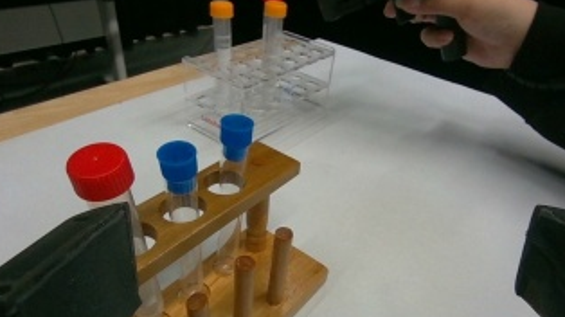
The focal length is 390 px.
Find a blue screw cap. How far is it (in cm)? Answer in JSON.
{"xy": [238, 125], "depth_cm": 18.8}
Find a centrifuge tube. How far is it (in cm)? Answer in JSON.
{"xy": [99, 172], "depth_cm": 13.3}
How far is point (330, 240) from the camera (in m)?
0.307
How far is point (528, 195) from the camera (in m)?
0.378
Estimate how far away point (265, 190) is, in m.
0.216
